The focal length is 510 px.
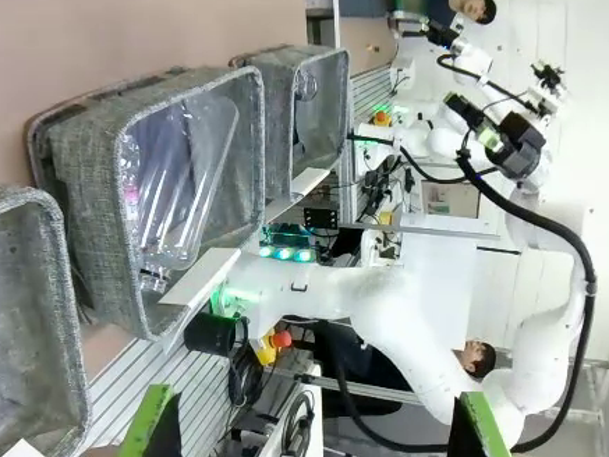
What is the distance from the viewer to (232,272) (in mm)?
1051

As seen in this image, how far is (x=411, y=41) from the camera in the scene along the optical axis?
2898 mm

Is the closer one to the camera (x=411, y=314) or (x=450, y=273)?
(x=411, y=314)

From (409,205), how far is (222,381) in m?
1.771

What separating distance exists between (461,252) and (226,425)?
4.219 feet

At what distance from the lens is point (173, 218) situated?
0.622m

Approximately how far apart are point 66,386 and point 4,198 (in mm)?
182

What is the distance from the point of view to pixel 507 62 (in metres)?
2.921

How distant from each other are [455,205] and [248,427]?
1.833m

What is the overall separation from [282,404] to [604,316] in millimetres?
3098

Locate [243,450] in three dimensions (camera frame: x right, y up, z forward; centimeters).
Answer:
(-15.3, -55.8, 118.1)

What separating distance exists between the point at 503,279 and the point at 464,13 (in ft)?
6.188

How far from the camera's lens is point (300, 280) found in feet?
3.295

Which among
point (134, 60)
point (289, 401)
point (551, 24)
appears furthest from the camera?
point (551, 24)

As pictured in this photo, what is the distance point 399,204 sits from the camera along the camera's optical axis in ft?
8.447

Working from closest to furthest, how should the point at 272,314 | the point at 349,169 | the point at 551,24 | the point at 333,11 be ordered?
the point at 272,314 → the point at 333,11 → the point at 349,169 → the point at 551,24

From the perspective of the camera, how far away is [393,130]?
209.6 cm

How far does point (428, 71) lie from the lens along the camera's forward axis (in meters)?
2.939

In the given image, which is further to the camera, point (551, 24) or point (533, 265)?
point (533, 265)

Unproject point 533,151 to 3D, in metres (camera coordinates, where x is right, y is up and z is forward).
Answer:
(0.343, 0.121, 0.705)

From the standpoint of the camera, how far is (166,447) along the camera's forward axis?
118 millimetres

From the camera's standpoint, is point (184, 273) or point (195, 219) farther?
point (195, 219)

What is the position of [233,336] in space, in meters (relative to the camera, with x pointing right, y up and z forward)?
(-0.140, -0.212, 0.975)
